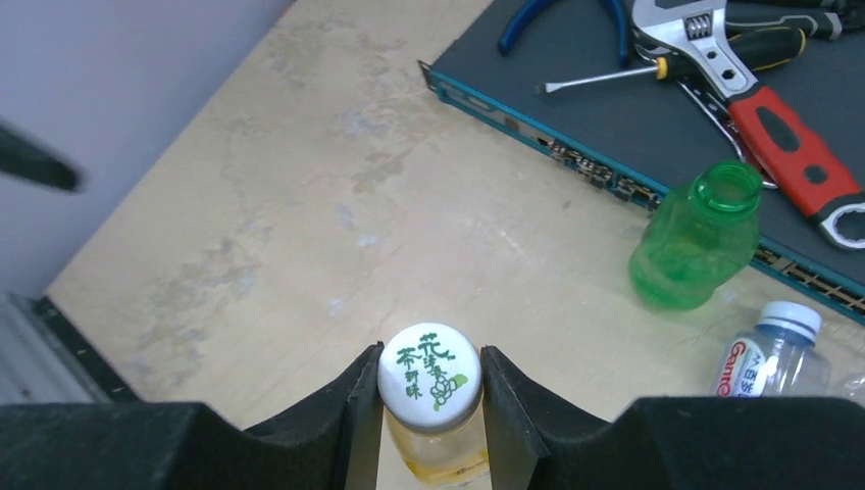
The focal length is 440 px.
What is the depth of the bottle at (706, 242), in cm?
25.0
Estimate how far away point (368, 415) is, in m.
0.099
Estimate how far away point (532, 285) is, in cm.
37.8
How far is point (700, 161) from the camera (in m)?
0.338
